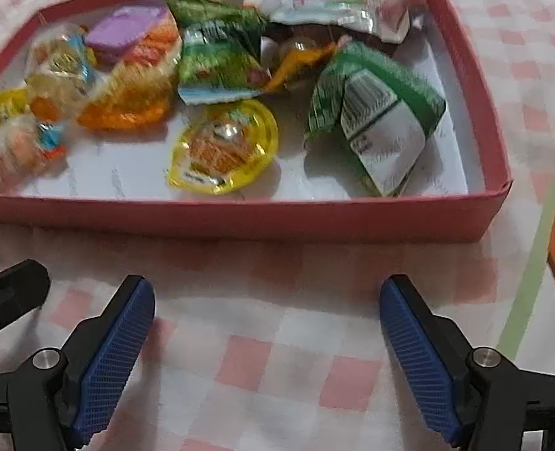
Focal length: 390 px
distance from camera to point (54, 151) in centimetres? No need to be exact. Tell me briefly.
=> 17 centimeters from the camera.
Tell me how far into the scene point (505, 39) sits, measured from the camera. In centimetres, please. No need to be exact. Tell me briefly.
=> It's 17 centimeters away.
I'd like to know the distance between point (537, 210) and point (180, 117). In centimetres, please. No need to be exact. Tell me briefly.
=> About 16 centimeters apart.
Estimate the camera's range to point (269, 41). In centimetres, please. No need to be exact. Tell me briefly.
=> I'd say 18 centimeters.
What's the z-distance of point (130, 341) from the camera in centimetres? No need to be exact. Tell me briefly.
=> 10 centimeters from the camera.
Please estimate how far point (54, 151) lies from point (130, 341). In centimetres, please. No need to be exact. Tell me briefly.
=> Just about 12 centimeters.
